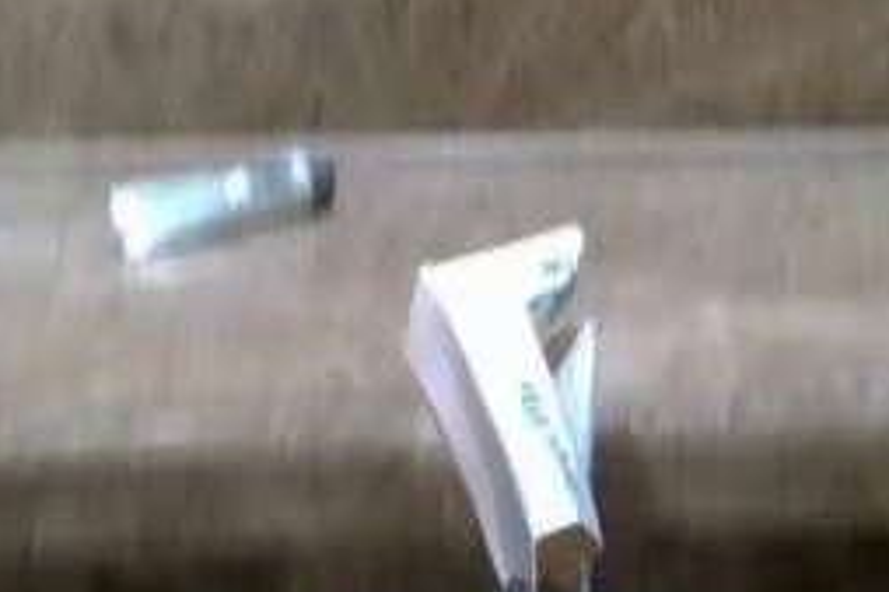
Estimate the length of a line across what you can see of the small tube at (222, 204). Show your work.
True size ~ 11.6 cm
Edge pixels: (114, 227), (334, 182)
Size in pixels = sqrt((334 - 114)**2 + (227 - 182)**2) = 225 px
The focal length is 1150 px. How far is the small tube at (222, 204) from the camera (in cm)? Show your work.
Distance from the camera = focal length * true size / size in pixels = 1150 * 11.6 / 225 = 59.3 cm
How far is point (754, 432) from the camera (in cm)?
40.1
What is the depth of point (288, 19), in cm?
74.2
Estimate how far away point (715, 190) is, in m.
0.657
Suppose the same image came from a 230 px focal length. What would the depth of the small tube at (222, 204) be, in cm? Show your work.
Distance from the camera = focal length * true size / size in pixels = 230 * 11.6 / 225 = 11.9 cm
